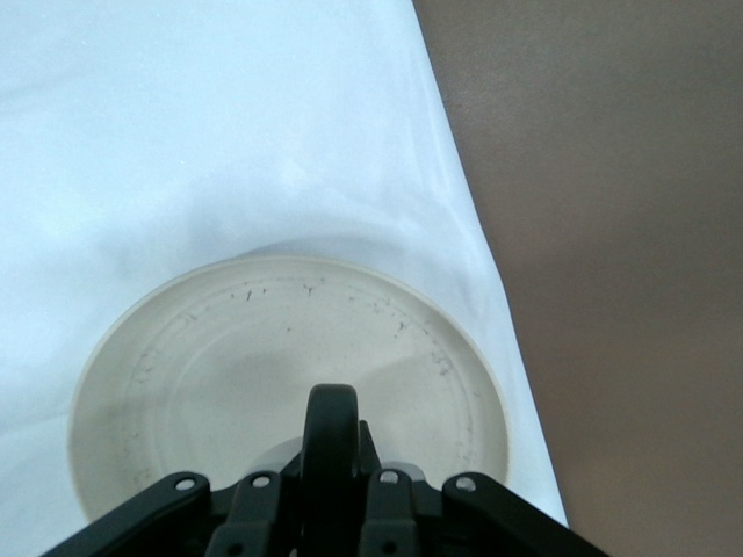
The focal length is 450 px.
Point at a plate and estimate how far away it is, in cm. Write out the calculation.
Location: (197, 382)
Edge pixels: (75, 396), (483, 360)
Apparent span = sqrt((483 - 75)^2 + (396 - 360)^2) = 410 px
Actual span: about 20.7 cm
Depth = focal length * actual span / apparent span = 450 * 20.7 / 410 = 22.7 cm
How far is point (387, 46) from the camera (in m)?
0.208
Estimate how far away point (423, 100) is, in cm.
21.4
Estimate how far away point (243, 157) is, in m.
0.219
